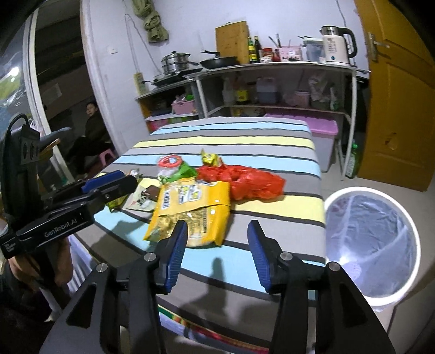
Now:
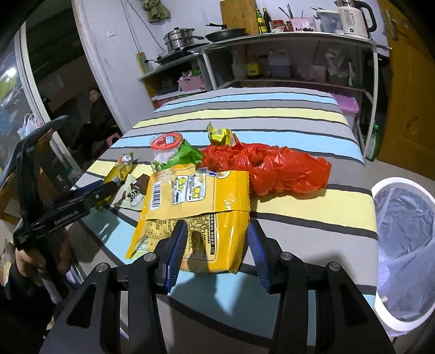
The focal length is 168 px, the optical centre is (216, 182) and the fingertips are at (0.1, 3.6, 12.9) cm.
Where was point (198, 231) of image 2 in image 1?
[195, 220]
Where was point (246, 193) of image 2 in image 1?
[227, 196]
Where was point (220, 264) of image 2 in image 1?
[210, 237]
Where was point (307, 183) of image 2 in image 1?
[268, 192]
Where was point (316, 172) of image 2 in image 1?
[274, 185]
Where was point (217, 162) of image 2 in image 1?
[209, 177]
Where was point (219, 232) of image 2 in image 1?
[209, 218]
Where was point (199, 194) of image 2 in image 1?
[197, 196]
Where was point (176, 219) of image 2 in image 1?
[181, 214]
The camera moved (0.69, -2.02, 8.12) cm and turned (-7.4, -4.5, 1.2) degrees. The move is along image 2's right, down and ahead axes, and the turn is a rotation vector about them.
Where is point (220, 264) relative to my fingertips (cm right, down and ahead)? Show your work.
Same point in image 1: (210, 237)
Lens distortion: too large to triangulate
Depth by eye ≈ 10.9 cm
Right of the camera ≈ 0.3 cm
Down from the camera ≈ 5.8 cm
Offset = (right, down, depth) - fingertips = (0.3, 5.8, 10.9) - (0.1, 3.6, 12.9) = (0.2, 2.2, -2.0) cm
Would the fingertips close on that exact spot? maybe
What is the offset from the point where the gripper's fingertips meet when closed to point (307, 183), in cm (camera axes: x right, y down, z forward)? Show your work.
Same point in image 1: (268, 192)
Lens distortion: too large to triangulate
Depth by eye ≈ 13.2 cm
Right of the camera ≈ 8.0 cm
Down from the camera ≈ 0.1 cm
Offset = (right, down, depth) - fingertips = (8.0, 0.1, 13.2) - (0.1, 3.6, 12.9) = (7.9, -3.5, 0.3) cm
Would the fingertips close on that exact spot? no
